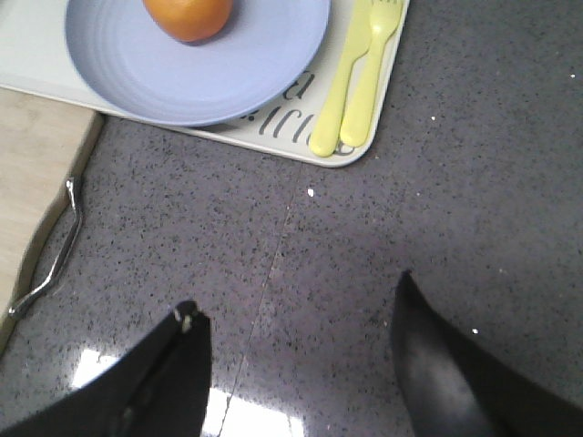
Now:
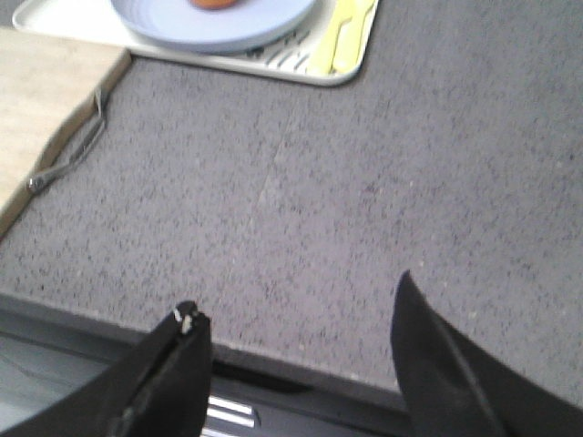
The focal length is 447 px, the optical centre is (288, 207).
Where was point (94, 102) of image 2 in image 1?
[66, 194]
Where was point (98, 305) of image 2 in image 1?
out of view
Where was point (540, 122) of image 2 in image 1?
[581, 227]
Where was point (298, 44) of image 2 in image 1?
[300, 96]
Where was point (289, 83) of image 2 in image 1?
[288, 160]
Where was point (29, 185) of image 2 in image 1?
[11, 314]
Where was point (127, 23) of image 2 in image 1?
[92, 82]
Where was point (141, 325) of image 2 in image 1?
out of view
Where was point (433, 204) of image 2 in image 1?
hidden
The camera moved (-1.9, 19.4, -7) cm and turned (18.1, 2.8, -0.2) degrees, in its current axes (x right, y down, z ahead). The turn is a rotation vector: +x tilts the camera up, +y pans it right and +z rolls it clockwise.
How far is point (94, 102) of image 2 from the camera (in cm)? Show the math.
Match in image 1: (66, 194)
Lens distortion: small
With the camera's turn undone = (66, 194) rotated by (-18.1, -2.8, 0.2) degrees = (28, 340)
Shift in y = 340 - 102 = 238 px
Pixels from centre = 340 - 207 = 133 px
Depth = (focal length * move down - pixels from centre * move ahead) / shift = (447 * 19.4 - 133 * (-7)) / 238 = (8671.8 - (-931)) / 238 = 9602.8 / 238 = 40.3 cm
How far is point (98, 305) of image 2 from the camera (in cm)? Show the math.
Match in image 1: out of view, so can't triangulate
Depth ≈ 30.2 cm
